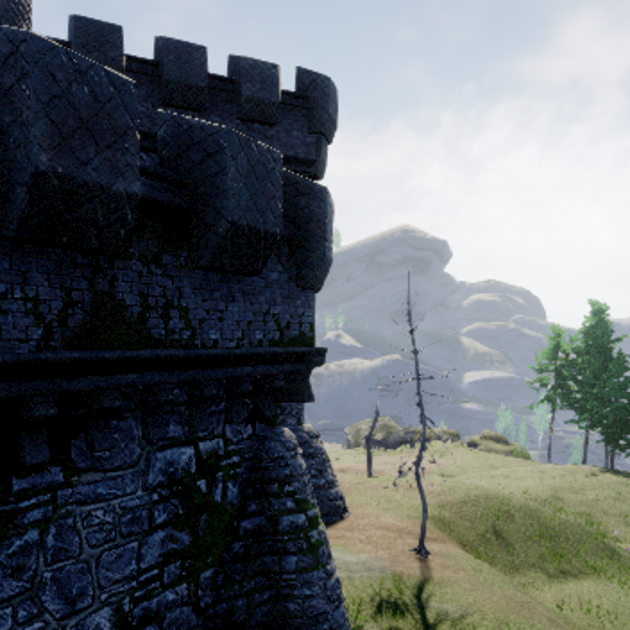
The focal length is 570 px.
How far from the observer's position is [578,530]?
23.0 meters

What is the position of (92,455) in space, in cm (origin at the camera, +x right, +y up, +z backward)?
(-307, -194, -750)

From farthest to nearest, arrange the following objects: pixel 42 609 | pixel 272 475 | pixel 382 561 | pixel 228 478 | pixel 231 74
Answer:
pixel 231 74 → pixel 382 561 → pixel 272 475 → pixel 228 478 → pixel 42 609

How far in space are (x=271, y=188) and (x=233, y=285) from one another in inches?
63.3

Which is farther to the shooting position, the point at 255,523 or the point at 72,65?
the point at 255,523

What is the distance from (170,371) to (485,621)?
10.3 metres

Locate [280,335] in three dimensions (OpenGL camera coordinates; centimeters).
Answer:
(-68, -44, -1068)

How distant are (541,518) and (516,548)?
3.03 m

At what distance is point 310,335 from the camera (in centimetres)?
1164

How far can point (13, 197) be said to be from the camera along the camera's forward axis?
5867mm

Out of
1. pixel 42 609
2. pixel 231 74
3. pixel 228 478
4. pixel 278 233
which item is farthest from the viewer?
pixel 231 74

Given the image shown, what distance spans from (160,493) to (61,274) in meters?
3.78

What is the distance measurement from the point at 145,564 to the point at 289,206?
6.88 meters

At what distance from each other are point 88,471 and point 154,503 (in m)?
1.43

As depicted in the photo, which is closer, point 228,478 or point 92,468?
point 92,468

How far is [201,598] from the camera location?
366 inches

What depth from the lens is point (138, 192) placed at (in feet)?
22.4

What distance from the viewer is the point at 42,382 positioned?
6.50m

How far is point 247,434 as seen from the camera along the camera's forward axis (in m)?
10.6

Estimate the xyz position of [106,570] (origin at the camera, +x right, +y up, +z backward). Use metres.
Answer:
(-3.00, -3.65, -7.59)

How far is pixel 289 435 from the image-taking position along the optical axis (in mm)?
11236

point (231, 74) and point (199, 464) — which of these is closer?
point (199, 464)

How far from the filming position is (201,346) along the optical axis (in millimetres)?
8776
